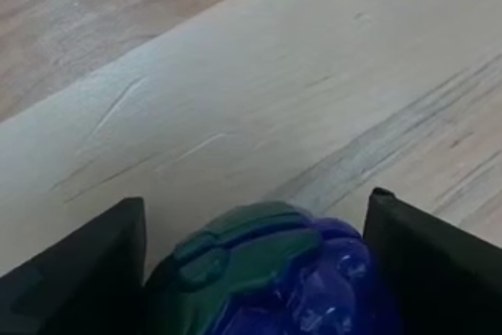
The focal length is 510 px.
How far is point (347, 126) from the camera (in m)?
0.122
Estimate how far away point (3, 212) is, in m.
0.109
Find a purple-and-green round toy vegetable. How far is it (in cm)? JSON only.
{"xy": [271, 326], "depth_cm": 7.4}
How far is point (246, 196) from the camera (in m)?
0.118
